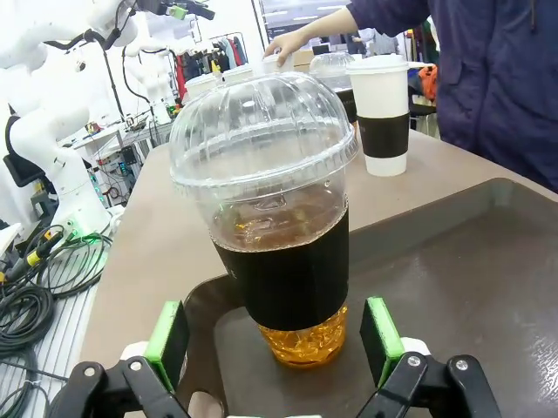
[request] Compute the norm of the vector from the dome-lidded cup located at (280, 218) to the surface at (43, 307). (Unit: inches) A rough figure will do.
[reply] approx. 26 inches
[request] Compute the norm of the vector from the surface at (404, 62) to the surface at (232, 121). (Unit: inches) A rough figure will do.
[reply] approx. 14 inches
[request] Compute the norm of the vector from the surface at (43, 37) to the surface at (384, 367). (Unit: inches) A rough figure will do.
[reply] approx. 40 inches
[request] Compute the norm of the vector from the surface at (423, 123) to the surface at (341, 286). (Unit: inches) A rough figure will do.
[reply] approx. 120 inches
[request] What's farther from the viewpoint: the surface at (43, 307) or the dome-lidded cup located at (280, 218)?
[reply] the surface at (43, 307)
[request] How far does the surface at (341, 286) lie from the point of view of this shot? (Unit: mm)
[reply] approx. 170 millimetres
